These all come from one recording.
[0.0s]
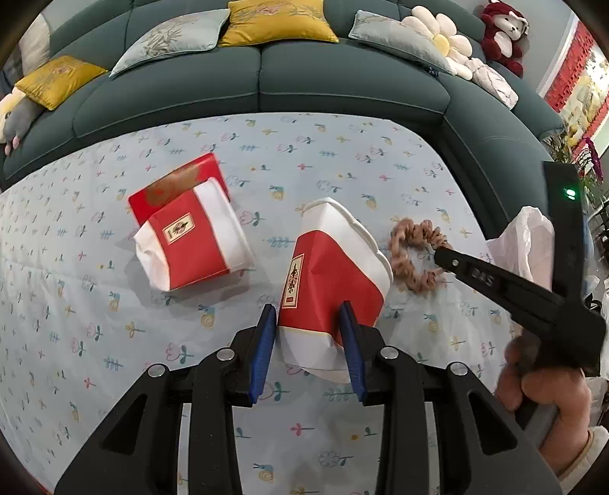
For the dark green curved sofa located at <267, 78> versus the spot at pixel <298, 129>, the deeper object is the dark green curved sofa located at <267, 78>.
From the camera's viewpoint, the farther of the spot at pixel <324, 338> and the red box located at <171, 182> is the red box located at <171, 182>.
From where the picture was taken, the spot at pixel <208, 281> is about 185 millimetres away.
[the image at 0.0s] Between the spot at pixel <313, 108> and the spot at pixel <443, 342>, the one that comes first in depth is the spot at pixel <443, 342>.
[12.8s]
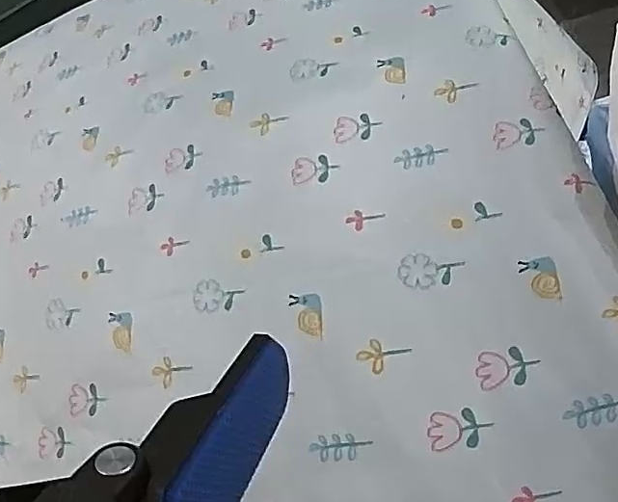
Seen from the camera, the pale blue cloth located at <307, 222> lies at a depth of 271 millimetres.
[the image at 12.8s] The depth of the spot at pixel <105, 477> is 78 millimetres.
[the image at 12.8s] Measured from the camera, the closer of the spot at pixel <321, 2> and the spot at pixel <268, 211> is the spot at pixel <268, 211>.
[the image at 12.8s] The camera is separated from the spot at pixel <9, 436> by 277 millimetres.
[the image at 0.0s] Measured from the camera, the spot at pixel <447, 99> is 646 millimetres away.
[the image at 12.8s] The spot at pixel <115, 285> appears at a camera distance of 293 millimetres.
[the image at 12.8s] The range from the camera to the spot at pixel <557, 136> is 246 millimetres.
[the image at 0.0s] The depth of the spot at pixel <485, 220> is 600 millimetres.
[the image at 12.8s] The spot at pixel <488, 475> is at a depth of 197 millimetres.
